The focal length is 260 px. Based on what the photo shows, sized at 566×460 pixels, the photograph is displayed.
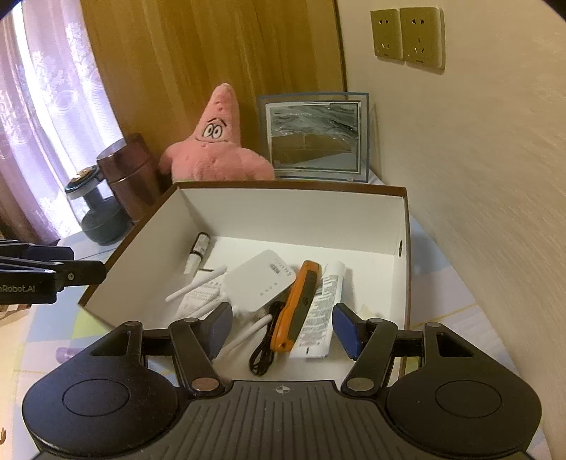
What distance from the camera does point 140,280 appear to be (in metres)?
0.345

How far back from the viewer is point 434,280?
0.323m

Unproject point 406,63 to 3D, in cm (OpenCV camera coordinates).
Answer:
(18.3, -26.6, 28.6)

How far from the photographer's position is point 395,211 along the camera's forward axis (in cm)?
30.6

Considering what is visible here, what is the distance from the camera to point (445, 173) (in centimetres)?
30.2

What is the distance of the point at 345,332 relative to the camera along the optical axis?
108 millimetres

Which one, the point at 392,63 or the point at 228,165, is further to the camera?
the point at 228,165

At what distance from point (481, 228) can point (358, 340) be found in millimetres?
278

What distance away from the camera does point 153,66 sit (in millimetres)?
393

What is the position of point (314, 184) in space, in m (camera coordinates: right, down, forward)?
(0.043, -0.078, 0.327)

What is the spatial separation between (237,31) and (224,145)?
9.63 inches

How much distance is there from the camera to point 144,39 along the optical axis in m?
0.347

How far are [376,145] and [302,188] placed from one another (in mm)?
256

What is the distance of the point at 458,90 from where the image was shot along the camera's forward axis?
8.52 inches

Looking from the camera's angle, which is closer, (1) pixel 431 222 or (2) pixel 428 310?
(2) pixel 428 310

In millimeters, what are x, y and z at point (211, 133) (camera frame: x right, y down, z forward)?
(-132, -213, 459)

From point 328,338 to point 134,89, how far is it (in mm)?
564

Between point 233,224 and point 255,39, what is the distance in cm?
37.5

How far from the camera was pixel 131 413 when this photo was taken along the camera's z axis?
4.2 cm

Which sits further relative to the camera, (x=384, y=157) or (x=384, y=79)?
(x=384, y=157)

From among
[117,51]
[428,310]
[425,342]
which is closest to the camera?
[425,342]

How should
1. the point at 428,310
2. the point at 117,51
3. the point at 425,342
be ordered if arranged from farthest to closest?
1. the point at 117,51
2. the point at 428,310
3. the point at 425,342

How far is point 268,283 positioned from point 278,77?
16.68 inches
